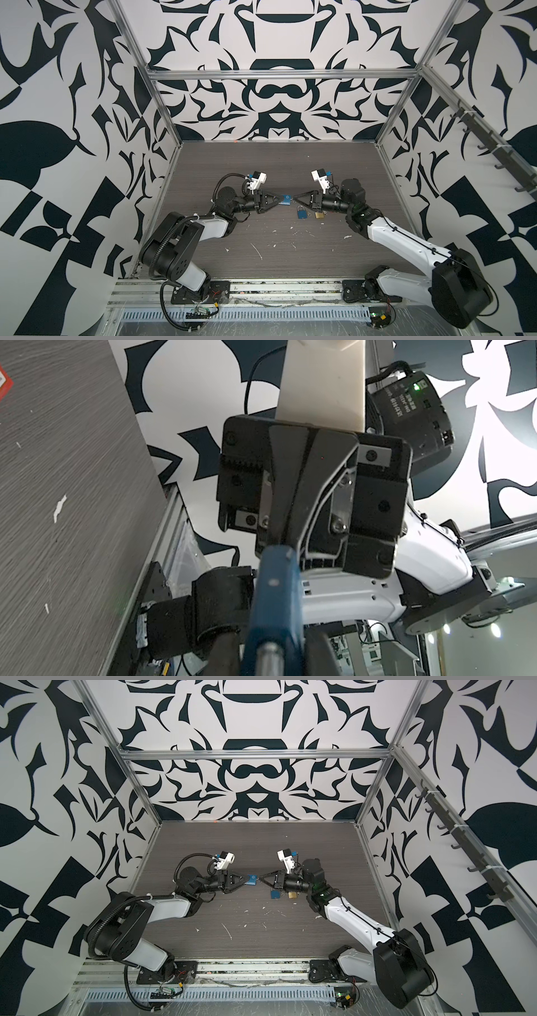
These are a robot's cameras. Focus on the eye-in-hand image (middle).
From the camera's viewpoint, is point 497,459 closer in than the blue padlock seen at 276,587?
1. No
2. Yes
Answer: 1
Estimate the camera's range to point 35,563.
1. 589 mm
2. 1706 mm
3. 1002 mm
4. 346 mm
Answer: 4
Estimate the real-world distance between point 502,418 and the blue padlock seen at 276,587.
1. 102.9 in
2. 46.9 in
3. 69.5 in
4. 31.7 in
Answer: 4
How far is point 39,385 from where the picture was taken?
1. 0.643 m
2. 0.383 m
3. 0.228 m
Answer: 2
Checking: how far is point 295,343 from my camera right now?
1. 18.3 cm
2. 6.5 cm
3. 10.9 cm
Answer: 1
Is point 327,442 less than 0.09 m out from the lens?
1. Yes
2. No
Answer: 2
